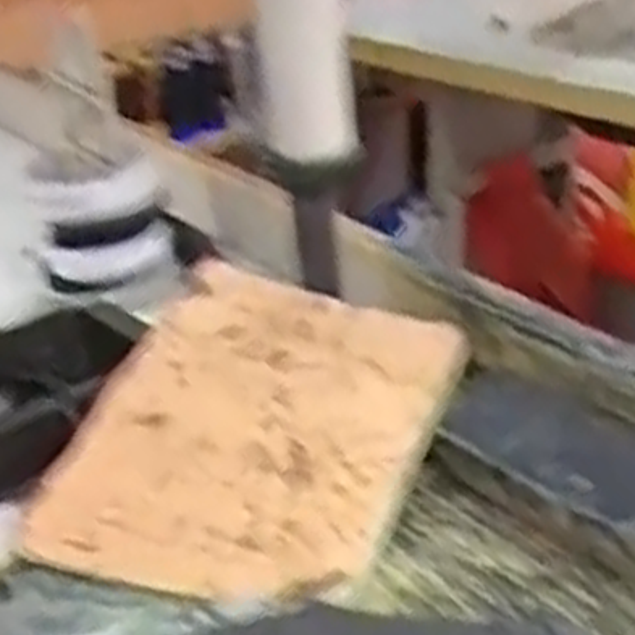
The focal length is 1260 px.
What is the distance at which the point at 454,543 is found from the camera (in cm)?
68.3

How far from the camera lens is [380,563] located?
678 millimetres

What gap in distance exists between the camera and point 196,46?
2.23 meters

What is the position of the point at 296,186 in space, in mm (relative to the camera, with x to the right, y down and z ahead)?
(-13, -83, 817)

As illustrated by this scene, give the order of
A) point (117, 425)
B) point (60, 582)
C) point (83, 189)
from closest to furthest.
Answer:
point (60, 582) < point (117, 425) < point (83, 189)

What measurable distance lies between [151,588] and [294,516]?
86 millimetres

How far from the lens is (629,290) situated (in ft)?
7.43

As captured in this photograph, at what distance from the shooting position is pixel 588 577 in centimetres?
63.6

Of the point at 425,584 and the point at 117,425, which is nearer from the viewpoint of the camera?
the point at 425,584

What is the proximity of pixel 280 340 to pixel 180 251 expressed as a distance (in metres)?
0.21

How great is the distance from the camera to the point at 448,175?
85.12 inches

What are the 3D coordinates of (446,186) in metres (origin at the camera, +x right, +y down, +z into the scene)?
(0.223, -0.225, 2.172)

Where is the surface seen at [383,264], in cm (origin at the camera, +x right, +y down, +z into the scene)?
(4.8, -3.8, 90.5)

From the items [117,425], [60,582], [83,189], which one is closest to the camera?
[60,582]

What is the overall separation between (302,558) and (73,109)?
0.42 metres

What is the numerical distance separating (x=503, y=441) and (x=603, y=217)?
5.083ft

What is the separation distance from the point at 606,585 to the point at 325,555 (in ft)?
0.49

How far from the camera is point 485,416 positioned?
74.8 cm

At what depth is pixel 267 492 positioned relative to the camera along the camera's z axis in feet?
2.29

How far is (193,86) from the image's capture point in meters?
2.21

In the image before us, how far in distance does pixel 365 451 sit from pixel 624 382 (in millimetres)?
157

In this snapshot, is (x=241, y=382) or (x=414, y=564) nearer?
(x=414, y=564)

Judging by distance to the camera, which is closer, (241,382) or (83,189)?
(241,382)
